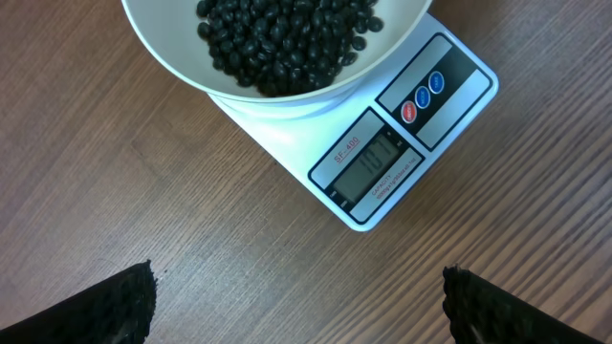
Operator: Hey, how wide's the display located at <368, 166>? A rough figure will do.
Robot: roughly 2 centimetres
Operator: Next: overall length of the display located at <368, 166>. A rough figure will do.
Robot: My estimate is 5 centimetres.
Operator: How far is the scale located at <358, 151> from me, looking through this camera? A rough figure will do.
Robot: Estimated at 22 centimetres.
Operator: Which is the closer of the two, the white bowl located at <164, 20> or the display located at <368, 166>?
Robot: The nearer one is the white bowl.
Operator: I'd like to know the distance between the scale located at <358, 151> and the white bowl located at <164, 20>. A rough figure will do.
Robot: Roughly 15 centimetres.
